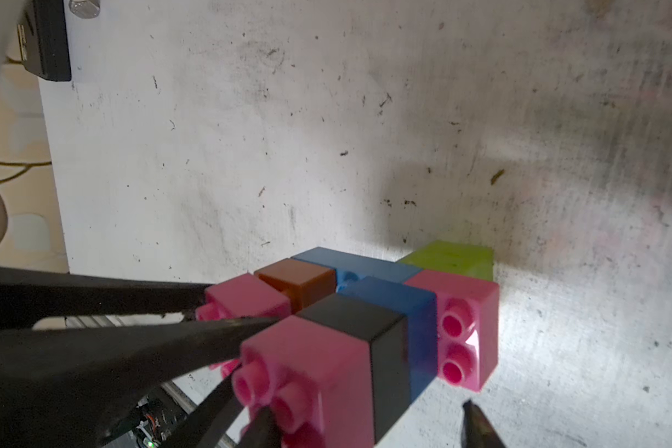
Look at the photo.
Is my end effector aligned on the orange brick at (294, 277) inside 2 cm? No
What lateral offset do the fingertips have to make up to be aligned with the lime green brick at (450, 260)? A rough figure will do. Right: 3 cm
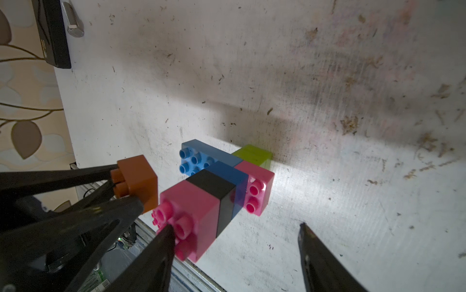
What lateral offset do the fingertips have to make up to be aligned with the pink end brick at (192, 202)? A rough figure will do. Left: 3 cm
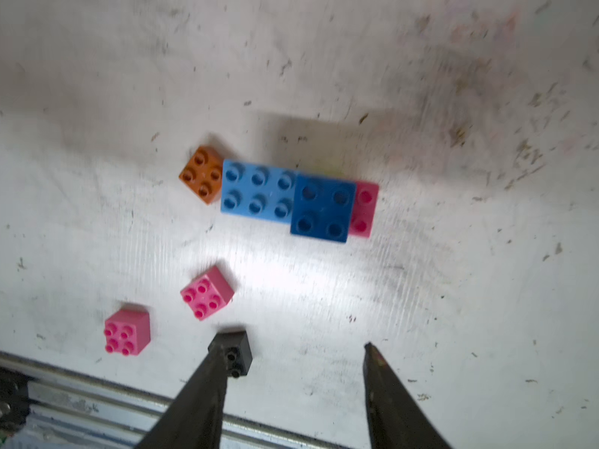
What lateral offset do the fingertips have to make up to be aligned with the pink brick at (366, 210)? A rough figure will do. Right: 4 cm
